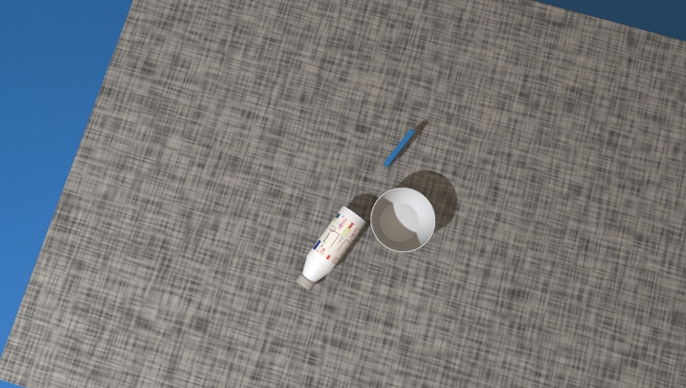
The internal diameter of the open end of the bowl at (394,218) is 10cm.
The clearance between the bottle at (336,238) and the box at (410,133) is 10cm.
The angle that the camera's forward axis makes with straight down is 7 deg.
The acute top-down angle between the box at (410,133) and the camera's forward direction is 38 deg.
